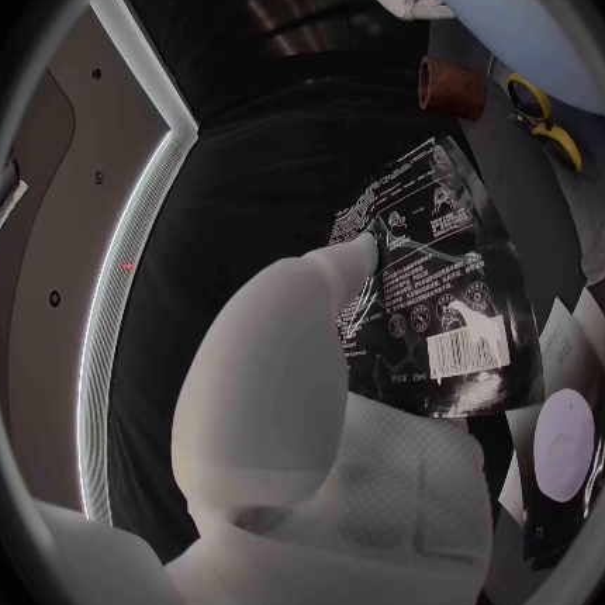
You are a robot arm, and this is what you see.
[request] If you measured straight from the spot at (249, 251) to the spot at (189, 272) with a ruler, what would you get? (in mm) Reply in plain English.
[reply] The real-world distance between the spot at (249, 251) and the spot at (189, 272) is approximately 352 millimeters.
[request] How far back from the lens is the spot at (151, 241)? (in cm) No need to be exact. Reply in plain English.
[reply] The camera is separated from the spot at (151, 241) by 104 centimeters.
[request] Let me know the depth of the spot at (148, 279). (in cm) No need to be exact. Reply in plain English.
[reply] From where the picture was taken, the spot at (148, 279) is about 94 centimeters away.
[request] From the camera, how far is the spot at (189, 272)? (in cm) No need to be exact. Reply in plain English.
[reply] Looking through the camera, the spot at (189, 272) is about 83 centimeters away.
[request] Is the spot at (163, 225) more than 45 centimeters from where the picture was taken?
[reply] yes
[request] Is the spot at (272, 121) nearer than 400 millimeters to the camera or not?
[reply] no
